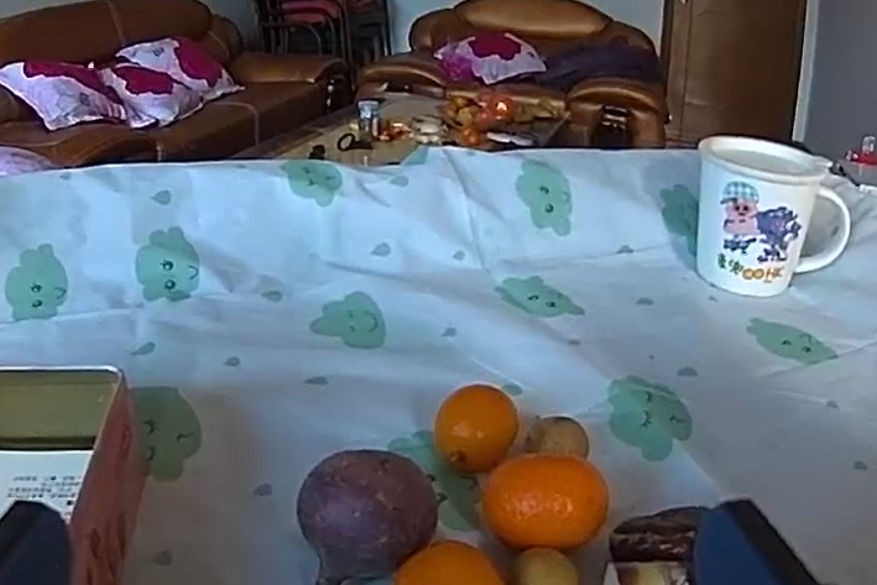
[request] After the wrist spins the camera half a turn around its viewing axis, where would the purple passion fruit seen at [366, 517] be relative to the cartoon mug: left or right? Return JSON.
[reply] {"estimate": "right"}
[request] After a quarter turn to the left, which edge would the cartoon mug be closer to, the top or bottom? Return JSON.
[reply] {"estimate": "top"}
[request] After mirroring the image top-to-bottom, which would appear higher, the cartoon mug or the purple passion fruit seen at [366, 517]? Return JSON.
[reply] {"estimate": "the purple passion fruit"}
